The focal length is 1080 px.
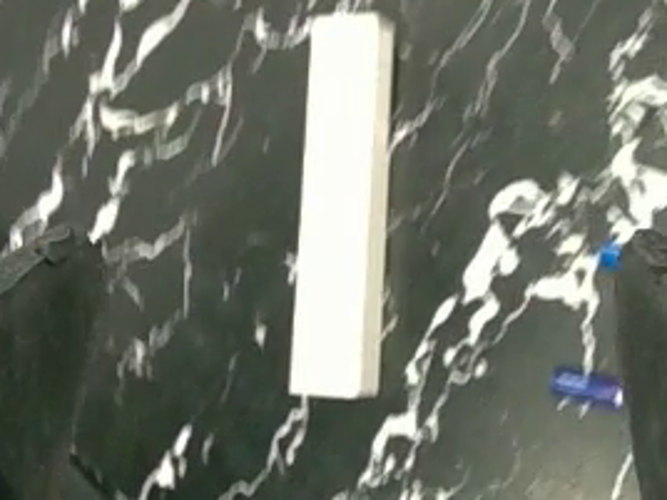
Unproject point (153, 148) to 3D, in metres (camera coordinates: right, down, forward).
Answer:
(-0.082, -0.048, 0.501)

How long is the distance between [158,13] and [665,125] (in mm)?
242

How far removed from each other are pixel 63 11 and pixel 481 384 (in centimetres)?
27.5

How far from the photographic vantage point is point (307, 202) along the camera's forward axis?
0.438 meters

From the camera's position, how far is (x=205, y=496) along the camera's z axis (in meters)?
0.475

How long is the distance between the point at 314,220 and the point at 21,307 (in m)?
0.316

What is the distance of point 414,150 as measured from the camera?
1.467 ft

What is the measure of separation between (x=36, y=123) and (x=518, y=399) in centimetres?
27.0

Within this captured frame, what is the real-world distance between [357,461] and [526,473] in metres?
0.070

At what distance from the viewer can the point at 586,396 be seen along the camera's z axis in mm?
405

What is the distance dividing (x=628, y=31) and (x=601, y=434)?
155 mm

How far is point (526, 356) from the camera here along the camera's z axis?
16.57 inches

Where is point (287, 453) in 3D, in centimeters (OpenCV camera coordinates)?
(-1.8, 8.3, 46.0)

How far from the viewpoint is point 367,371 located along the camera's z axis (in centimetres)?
43.3

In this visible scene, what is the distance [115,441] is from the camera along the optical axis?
0.496 metres

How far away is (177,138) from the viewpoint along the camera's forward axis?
49.6cm

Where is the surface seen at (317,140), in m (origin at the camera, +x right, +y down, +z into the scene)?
(-0.006, -0.045, 0.437)

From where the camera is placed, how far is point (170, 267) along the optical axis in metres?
0.492
